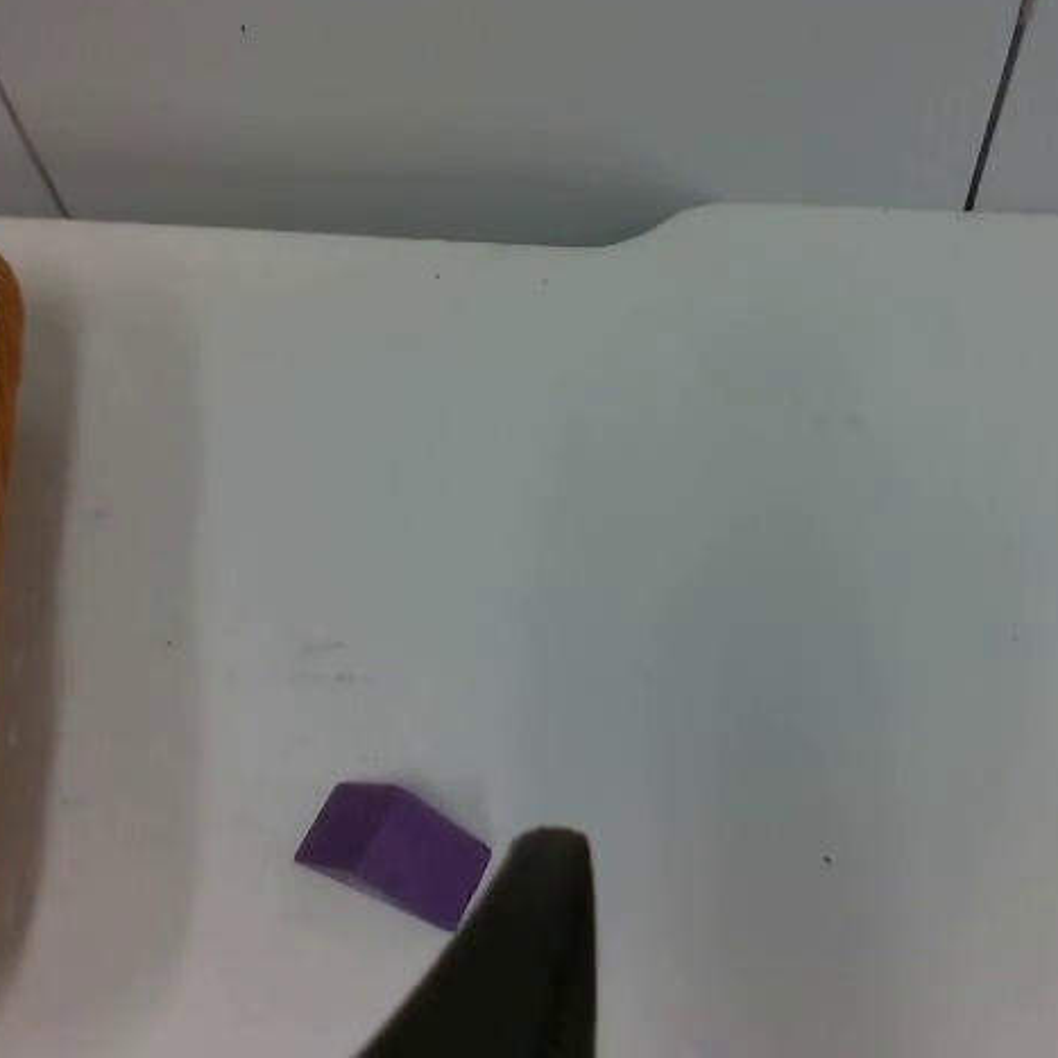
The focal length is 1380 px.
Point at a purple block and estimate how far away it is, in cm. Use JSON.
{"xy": [377, 837], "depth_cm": 41.8}
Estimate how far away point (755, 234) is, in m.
0.58
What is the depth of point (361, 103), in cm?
54.8
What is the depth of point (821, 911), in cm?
44.0
